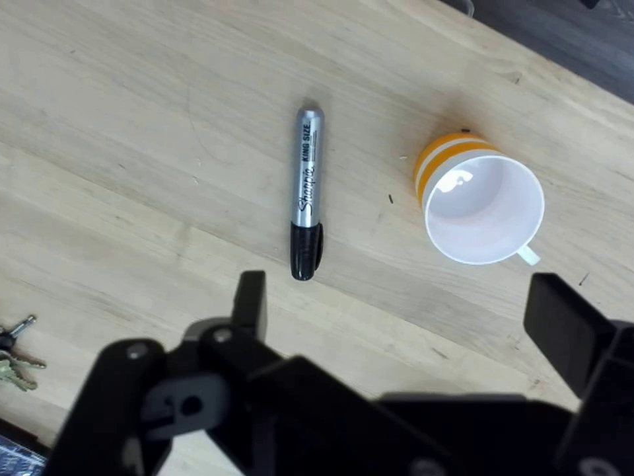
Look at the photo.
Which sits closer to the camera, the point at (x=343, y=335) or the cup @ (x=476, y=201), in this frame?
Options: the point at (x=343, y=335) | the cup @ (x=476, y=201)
the cup @ (x=476, y=201)
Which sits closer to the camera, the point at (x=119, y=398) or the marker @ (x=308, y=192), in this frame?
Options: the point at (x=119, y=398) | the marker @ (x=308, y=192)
the point at (x=119, y=398)
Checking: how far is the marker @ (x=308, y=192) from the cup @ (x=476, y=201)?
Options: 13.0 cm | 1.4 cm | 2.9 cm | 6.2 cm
13.0 cm
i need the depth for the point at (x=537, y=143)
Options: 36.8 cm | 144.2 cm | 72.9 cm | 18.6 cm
36.8 cm
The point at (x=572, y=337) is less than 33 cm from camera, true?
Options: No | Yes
Yes
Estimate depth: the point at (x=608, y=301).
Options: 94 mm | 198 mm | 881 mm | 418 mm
418 mm
